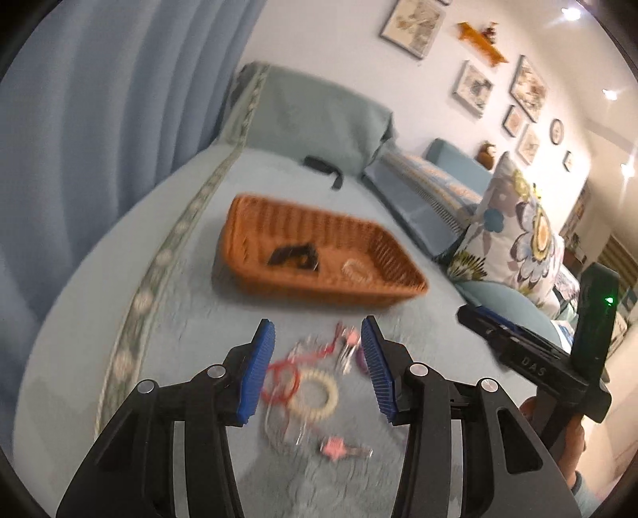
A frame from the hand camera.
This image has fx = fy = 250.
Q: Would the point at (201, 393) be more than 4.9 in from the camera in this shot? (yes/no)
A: no
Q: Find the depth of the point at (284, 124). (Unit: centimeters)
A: 101.8 cm
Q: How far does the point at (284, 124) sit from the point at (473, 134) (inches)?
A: 52.0 in
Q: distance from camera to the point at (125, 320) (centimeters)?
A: 19.7 cm
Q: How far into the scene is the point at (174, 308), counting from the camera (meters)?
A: 0.237 m
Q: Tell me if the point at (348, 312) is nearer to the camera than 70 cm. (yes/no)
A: yes
